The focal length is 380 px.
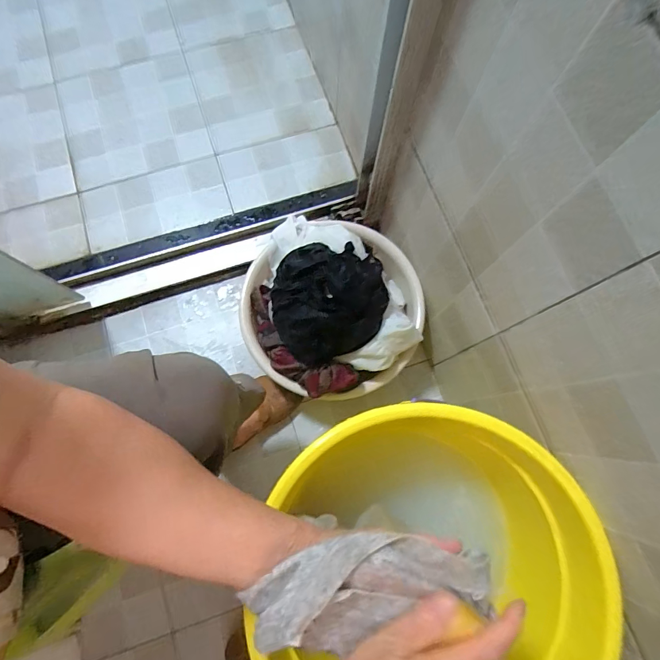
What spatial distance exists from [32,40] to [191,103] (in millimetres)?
374

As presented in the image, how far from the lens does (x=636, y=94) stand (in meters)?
0.240

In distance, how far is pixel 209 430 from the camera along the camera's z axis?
12.30 inches

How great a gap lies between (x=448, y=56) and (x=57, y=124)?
78.8cm

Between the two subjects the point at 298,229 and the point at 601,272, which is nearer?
the point at 601,272

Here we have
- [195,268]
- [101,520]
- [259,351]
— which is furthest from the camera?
[195,268]

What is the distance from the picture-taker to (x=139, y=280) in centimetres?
75.6

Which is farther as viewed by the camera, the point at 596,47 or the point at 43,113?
the point at 43,113

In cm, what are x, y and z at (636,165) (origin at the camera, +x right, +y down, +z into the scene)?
(20.5, -11.1, 25.7)

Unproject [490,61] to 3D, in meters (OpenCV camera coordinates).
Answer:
(0.152, -0.254, 0.361)

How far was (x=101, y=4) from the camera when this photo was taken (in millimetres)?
885

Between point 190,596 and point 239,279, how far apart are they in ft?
1.944

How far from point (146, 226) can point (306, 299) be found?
1.511ft

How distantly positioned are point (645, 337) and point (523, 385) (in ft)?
0.631

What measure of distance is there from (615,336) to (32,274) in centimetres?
77.9

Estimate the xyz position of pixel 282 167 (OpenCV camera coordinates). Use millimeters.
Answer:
(-105, -357, 836)

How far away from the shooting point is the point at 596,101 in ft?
0.881

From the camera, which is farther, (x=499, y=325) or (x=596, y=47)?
(x=499, y=325)

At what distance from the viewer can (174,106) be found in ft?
2.873

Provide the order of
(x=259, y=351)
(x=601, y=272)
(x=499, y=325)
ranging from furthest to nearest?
1. (x=259, y=351)
2. (x=499, y=325)
3. (x=601, y=272)

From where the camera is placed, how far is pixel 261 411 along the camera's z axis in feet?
2.244

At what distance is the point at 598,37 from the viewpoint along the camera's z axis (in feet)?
0.837

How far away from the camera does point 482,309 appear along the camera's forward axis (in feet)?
1.667
